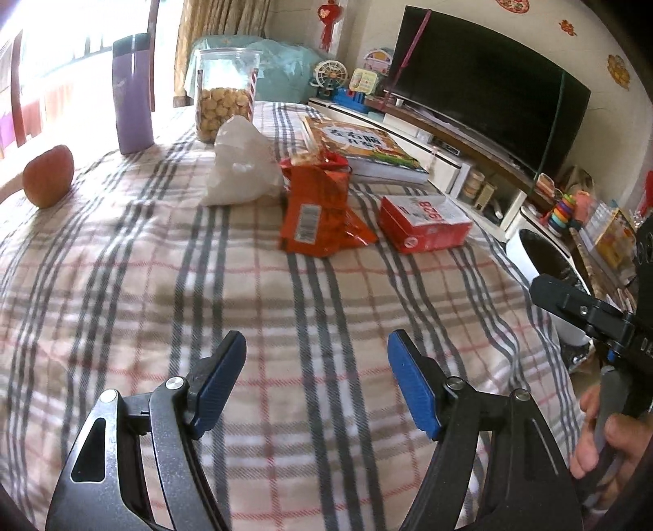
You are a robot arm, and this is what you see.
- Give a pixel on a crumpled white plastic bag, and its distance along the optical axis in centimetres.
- (241, 163), 18.3 centimetres
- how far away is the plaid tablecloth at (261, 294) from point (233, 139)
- About 13.0 centimetres
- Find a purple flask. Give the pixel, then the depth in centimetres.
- (133, 94), 22.1 centimetres
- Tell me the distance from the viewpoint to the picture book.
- About 31.8 centimetres
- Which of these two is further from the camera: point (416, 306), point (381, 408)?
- Point (416, 306)
